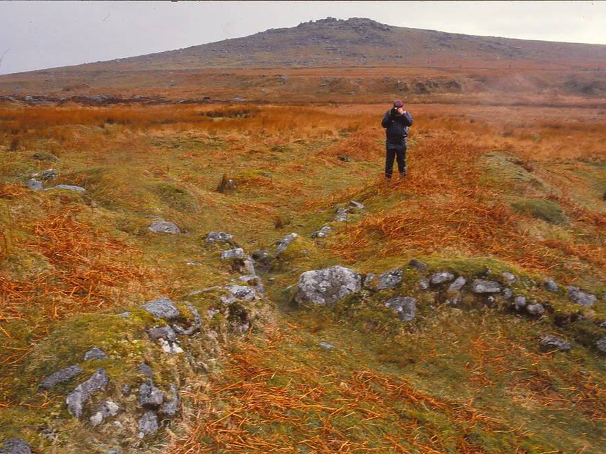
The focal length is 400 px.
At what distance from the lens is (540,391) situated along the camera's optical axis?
416 cm

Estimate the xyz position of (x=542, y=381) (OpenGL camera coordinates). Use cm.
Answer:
(261, -169, -426)

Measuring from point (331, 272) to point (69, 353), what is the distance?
133 inches

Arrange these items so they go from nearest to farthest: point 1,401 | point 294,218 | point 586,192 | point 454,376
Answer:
point 1,401
point 454,376
point 294,218
point 586,192

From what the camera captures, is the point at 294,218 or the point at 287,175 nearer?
the point at 294,218

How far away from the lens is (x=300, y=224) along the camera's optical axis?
357 inches

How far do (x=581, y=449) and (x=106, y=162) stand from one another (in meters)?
14.9

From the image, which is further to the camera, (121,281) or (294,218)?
(294,218)

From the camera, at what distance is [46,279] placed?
427cm

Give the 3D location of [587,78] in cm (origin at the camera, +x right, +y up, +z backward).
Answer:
(5208, 2709, -7117)

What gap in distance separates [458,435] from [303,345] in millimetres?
1799

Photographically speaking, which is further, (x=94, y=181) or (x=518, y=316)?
(x=94, y=181)

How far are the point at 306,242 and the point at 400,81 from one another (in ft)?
227

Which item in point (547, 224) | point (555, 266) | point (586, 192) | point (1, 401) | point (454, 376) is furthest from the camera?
point (586, 192)

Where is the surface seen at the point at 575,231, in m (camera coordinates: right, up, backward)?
(5.53, -0.08, -7.91)

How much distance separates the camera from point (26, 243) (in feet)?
15.6

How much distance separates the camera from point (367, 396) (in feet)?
12.4

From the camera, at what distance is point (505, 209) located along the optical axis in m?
7.72

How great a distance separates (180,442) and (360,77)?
270 feet

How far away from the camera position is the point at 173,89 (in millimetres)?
69315

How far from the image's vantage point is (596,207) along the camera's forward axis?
10.6 m

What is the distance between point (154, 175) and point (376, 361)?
27.2 ft

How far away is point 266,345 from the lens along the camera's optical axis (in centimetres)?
435
